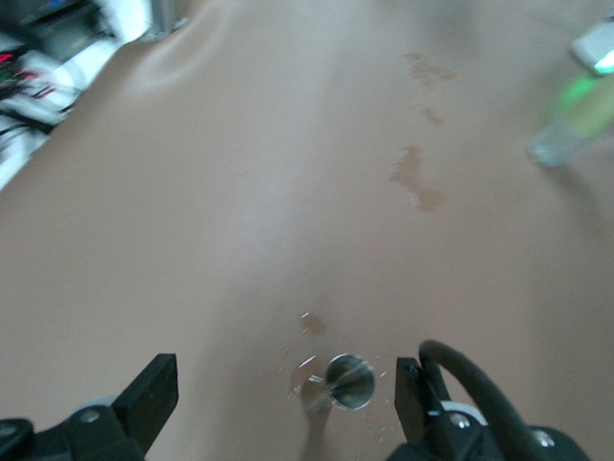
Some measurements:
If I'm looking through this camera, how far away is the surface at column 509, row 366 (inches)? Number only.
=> 20.1
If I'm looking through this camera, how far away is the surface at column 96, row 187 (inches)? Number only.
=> 19.4
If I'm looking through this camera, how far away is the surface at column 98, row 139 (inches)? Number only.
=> 20.9
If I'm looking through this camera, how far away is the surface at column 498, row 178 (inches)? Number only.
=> 27.4
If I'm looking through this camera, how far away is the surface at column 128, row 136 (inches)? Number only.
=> 21.5
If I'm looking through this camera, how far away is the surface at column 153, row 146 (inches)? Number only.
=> 21.5
